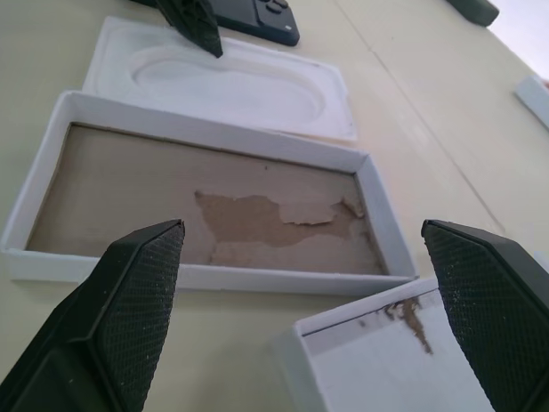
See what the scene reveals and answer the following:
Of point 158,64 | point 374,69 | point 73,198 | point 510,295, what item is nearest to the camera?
point 510,295

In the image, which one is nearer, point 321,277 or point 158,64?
point 321,277

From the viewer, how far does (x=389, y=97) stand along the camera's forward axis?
1.218 ft

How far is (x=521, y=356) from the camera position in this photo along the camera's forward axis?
0.203ft

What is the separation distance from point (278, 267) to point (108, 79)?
0.170m

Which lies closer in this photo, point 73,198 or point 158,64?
point 73,198

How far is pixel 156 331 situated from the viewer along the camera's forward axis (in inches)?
3.04

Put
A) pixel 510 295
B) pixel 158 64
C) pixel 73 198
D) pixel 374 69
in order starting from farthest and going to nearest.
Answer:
pixel 374 69, pixel 158 64, pixel 73 198, pixel 510 295

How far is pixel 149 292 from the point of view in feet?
0.242

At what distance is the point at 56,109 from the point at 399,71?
0.370 meters

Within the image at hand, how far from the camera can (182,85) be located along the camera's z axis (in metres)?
0.258

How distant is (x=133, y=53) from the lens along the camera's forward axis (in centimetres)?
26.3

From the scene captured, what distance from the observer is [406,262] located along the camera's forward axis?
0.215m

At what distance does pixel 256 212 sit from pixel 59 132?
0.383 feet

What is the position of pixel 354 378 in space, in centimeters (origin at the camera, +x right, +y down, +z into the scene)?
(3.6, 7.7, 15.6)

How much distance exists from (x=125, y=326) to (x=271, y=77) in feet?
0.924

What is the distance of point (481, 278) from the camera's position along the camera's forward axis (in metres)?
0.074

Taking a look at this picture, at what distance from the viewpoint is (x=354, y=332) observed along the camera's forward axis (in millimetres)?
169

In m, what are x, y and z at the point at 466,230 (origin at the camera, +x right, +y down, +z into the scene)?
(0.045, 0.006, 0.082)

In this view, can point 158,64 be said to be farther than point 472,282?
Yes

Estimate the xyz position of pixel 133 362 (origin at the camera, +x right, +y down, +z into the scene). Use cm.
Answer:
(-2.7, 3.0, 6.6)

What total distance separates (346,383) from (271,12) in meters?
0.344
